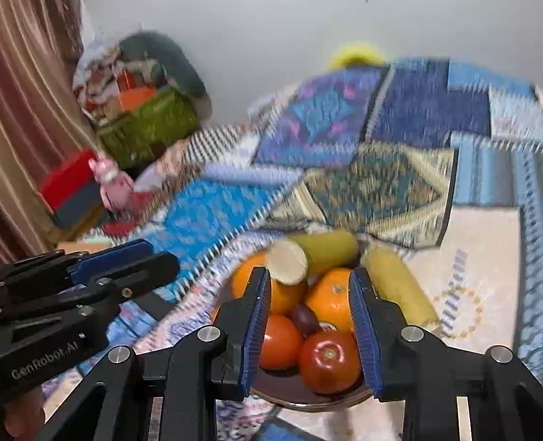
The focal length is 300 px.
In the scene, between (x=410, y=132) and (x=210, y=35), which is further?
(x=210, y=35)

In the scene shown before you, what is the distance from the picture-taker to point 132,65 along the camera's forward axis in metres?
1.413

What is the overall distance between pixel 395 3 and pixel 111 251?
1357 millimetres

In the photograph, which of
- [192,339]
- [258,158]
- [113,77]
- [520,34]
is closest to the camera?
[192,339]

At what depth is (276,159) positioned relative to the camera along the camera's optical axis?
1.774 feet

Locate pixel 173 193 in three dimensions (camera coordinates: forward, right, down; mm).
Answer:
(965, -327, -85)

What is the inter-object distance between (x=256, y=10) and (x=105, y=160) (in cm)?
97.6

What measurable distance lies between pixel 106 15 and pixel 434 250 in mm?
2230

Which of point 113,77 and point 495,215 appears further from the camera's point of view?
point 113,77

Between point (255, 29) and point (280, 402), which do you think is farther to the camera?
point (255, 29)

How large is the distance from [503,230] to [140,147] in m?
1.584

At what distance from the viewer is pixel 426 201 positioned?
349 mm

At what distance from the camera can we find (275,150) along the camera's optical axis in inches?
21.82

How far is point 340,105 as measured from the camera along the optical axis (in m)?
0.532

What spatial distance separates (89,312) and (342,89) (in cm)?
57.9

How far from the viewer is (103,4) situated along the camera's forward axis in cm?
138.9

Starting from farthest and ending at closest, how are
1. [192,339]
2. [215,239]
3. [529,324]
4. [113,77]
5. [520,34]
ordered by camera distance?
[113,77], [520,34], [215,239], [529,324], [192,339]

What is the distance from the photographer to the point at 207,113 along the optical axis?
173.5 centimetres

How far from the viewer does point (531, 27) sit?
708mm

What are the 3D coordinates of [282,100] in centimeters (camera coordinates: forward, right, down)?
(67.6, 2.2, -28.5)

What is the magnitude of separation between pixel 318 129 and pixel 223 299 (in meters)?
0.368

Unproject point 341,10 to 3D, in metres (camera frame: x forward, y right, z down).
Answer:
(1.067, 0.284, -0.922)

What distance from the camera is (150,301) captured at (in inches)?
13.81
